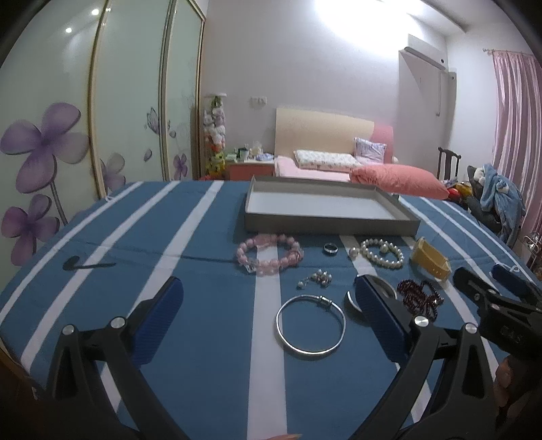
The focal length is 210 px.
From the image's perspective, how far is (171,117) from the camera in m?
1.452

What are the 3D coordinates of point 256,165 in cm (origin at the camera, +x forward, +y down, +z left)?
(204.7, -56.5, 14.0)

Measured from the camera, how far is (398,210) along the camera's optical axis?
402mm

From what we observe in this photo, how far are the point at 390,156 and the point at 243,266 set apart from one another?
104.24 inches

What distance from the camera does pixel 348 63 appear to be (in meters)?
1.816

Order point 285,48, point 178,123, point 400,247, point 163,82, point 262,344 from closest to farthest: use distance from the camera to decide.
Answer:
1. point 262,344
2. point 400,247
3. point 163,82
4. point 178,123
5. point 285,48

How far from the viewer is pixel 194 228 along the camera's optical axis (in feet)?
1.089

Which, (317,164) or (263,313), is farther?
(317,164)

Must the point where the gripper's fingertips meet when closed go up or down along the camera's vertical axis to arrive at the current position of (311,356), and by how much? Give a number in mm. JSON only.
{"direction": "down", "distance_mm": 83}

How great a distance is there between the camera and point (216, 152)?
212.8cm

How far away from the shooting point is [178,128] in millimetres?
1619

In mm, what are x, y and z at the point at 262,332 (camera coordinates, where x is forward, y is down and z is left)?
(173, 104, 8)

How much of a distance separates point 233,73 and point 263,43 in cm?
51.4

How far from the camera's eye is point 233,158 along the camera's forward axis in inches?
82.28

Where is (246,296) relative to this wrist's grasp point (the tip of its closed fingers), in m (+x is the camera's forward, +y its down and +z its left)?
(0.083, 0.046, 0.026)

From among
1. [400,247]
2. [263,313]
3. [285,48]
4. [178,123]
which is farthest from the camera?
[285,48]

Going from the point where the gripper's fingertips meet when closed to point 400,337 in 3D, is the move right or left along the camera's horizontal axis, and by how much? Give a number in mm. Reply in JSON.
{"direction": "right", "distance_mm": 49}

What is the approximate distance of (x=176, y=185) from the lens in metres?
0.522

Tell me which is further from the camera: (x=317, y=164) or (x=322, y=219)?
(x=317, y=164)

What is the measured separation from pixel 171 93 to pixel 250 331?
1.850 m

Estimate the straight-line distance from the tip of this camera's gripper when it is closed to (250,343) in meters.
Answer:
0.083

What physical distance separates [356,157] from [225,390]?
2.408 m

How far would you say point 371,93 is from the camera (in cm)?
198.0

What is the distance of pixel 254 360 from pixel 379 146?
8.450ft

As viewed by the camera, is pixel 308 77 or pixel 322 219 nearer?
pixel 322 219

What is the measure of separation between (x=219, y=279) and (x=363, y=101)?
8.634 feet

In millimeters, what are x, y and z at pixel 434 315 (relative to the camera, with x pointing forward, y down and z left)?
(173, 114, -198)
